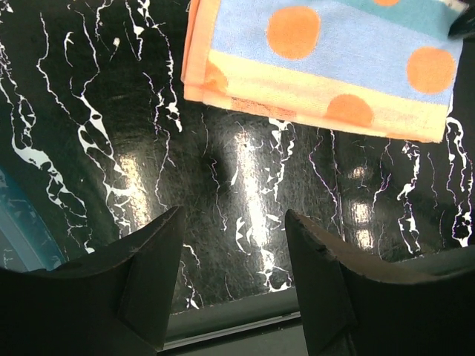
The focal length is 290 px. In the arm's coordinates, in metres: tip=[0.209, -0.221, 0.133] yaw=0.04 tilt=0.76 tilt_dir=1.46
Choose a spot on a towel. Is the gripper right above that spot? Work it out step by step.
Towel: at (367, 67)
Where the gripper would land: (217, 185)
Gap right in the image ≈ 0.129 m
Gap up in the image ≈ 0.108 m
Image right, in the arm's axes = (cos(yaw), sin(yaw)) = (cos(0.04), sin(0.04)) = (0.999, 0.040)
Image up, in the arm's axes = (-sin(yaw), cos(yaw)) = (-0.040, 0.999)
Move = gap right * image right + gap up * image up = 0.129 * (0.999, 0.040) + 0.108 * (-0.040, 0.999) = (0.125, 0.113) m
New position = tip + move = (0.209, -0.221) + (0.125, 0.113) = (0.334, -0.108) m
Length of the move = sqrt(0.125^2 + 0.113^2) = 0.169 m
Lined up (within 0.02 m)? 0.169 >= 0.02, so no
